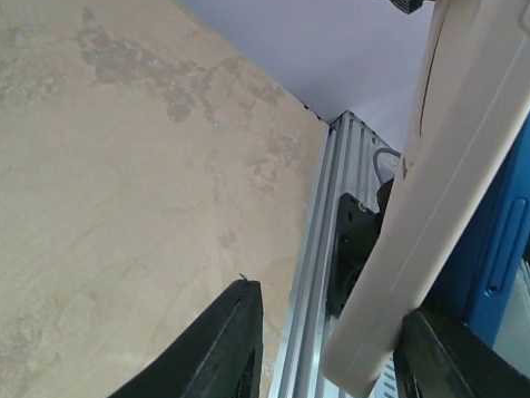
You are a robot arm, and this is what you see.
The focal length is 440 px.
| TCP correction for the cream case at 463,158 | Right 2.3 cm / up 3.8 cm. |
